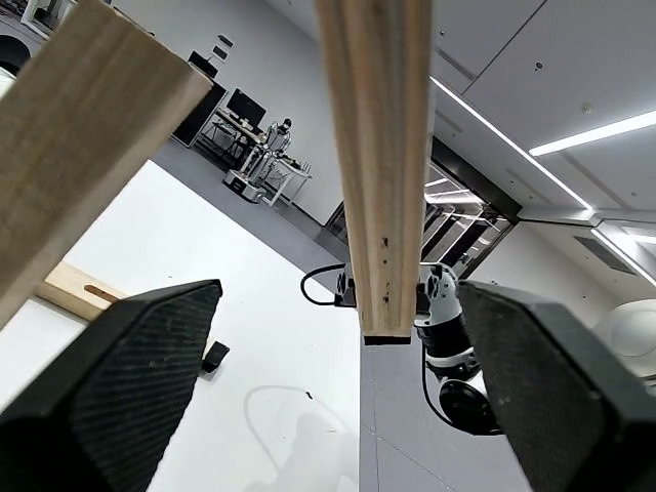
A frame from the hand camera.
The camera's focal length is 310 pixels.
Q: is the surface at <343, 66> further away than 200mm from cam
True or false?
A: False
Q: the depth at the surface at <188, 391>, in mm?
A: 81
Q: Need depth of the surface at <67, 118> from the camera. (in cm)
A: 9.6
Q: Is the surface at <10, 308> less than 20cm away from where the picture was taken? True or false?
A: True
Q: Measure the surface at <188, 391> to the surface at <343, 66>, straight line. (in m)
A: 0.097
